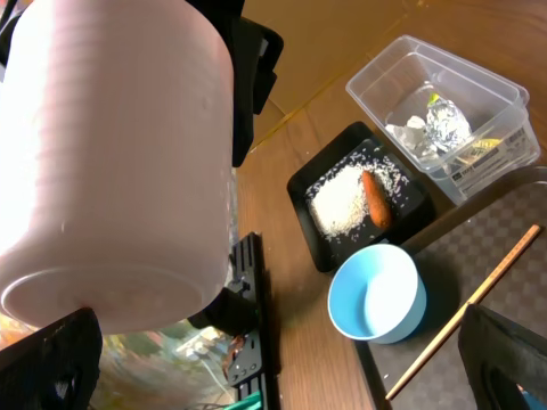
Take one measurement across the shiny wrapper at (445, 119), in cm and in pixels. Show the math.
Physical size ≈ 5.3 cm
Edge pixels: (425, 133), (459, 111)
Size in the image = √((459 - 425)² + (133 - 111)²) = 40 px
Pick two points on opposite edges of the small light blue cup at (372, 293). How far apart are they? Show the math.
Physical size ≈ 11.9 cm
Edge pixels: (328, 293), (425, 293)
Size in the image = 425 - 328 = 97 px
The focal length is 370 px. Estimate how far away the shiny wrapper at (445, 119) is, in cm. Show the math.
Distance from the camera = focal length × physical size / size in the image = 370 × 5.3 / 40 = 49.0 cm
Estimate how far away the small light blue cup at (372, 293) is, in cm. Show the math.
Distance from the camera = focal length × physical size / size in the image = 370 × 11.9 / 97 = 45.4 cm
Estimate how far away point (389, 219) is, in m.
0.514
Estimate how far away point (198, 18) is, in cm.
11.4
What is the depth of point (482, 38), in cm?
62.7
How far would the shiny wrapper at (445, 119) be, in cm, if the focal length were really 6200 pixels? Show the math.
Distance from the camera = focal length × physical size / size in the image = 6200 × 5.3 / 40 = 821.5 cm
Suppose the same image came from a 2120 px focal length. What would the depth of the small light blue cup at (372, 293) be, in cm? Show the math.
Distance from the camera = focal length × physical size / size in the image = 2120 × 11.9 / 97 = 260.1 cm
